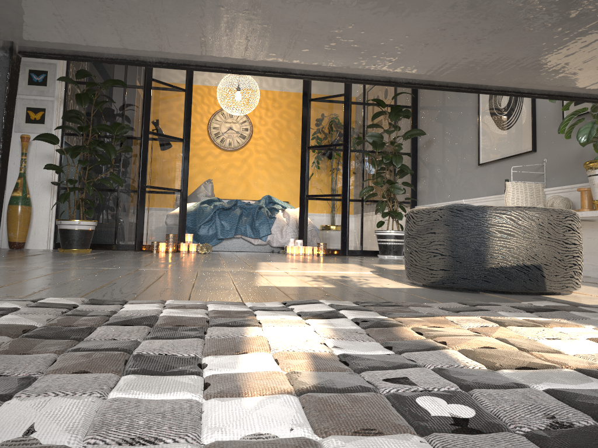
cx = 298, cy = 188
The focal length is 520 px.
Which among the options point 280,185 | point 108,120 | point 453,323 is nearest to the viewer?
point 453,323

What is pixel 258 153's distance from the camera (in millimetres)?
8516

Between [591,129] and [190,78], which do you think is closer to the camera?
[591,129]

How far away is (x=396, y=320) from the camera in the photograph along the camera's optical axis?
113 cm

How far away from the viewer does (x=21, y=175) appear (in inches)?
198

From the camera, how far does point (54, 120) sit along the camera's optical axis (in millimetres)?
5343

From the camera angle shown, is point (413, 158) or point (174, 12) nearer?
point (174, 12)

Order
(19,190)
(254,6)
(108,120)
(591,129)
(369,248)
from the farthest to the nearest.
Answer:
1. (369,248)
2. (108,120)
3. (19,190)
4. (591,129)
5. (254,6)

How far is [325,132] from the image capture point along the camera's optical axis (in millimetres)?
5768

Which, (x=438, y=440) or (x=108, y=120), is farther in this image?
(x=108, y=120)

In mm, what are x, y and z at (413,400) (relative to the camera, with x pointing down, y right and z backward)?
(232, 125, -566)

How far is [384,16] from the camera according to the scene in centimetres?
61

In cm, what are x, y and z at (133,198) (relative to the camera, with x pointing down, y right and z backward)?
(11, -178, -556)

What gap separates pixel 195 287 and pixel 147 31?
54.6 inches

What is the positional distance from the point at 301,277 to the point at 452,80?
178 cm

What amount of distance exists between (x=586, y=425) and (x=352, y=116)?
18.5 ft

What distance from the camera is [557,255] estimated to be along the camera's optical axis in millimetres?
1946

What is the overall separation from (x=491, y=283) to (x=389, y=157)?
3620mm

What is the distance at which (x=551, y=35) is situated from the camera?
0.65 meters

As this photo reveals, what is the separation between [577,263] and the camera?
79.4 inches

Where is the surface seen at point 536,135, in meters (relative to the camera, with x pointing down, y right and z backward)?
(-0.40, 1.79, -3.90)

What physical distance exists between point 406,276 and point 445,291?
29 cm

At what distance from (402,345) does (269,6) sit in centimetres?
60
